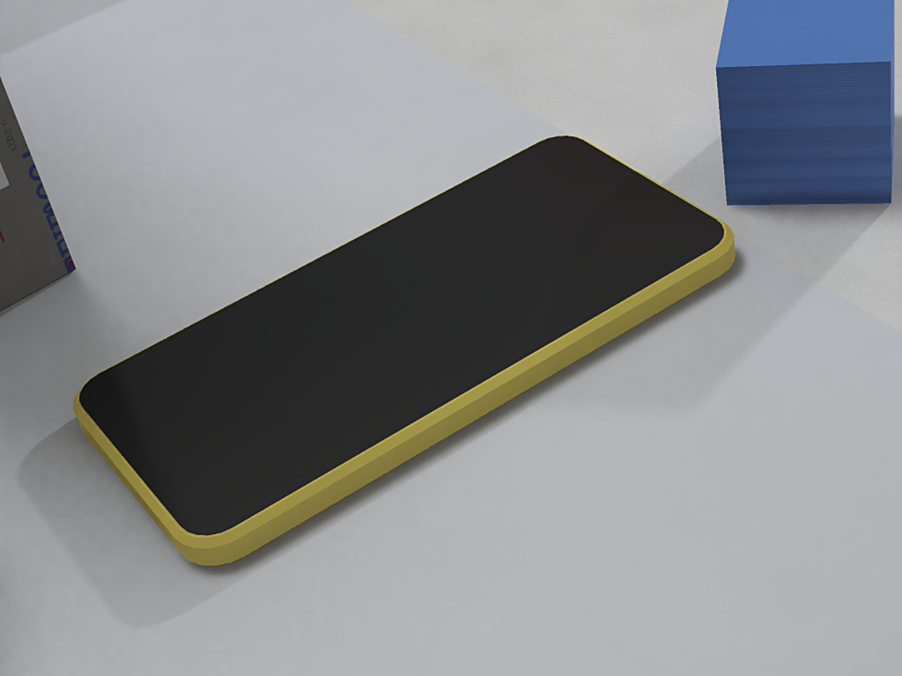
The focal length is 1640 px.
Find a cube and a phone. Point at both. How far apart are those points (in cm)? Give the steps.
Cube: at (807, 101), depth: about 36.9 cm
Phone: at (393, 343), depth: about 35.9 cm
Gap across the image: about 10.8 cm
Depth gap = 36.9 - 35.9 = 1.0 cm
Total distance = sqrt(gap across the image^2 + depth gap^2) = sqrt(10.8^2 + 1.0^2) = 10.8 cm
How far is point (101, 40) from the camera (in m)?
0.516
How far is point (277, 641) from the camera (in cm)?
30.9
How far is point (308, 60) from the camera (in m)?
0.483
